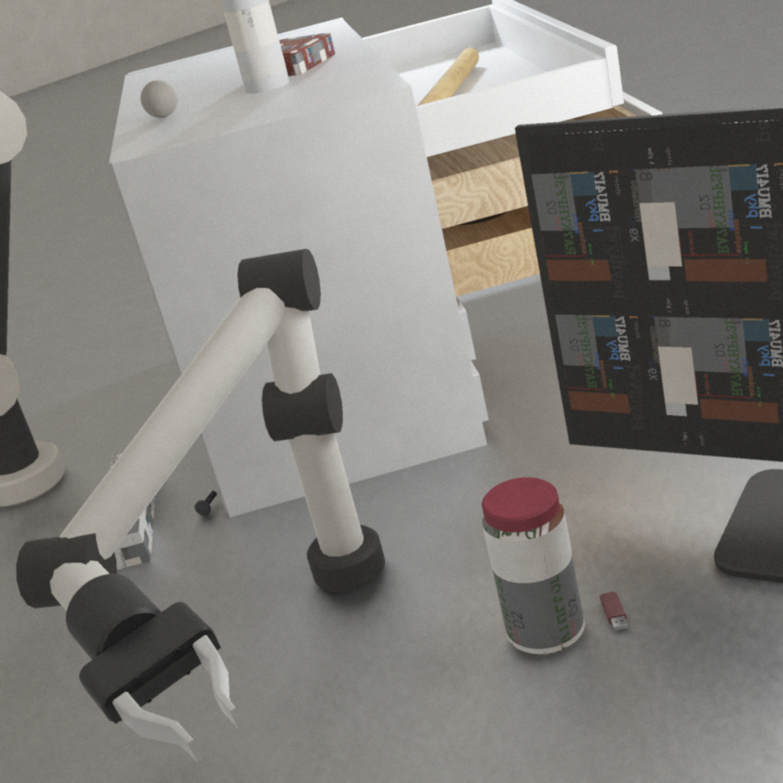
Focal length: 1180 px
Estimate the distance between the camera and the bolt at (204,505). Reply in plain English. The estimated depth of the bolt at (204,505) from the camera is 1.36 m.
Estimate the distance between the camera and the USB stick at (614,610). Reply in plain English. The estimated depth of the USB stick at (614,610) from the camera is 1.05 m.
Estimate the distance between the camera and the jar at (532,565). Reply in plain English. The estimated depth of the jar at (532,565) from the camera is 0.98 m.
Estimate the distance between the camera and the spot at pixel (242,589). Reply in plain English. The estimated depth of the spot at pixel (242,589) from the camera is 1.22 m.
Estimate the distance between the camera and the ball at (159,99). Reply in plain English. The estimated depth of the ball at (159,99) from the camera is 1.29 m.
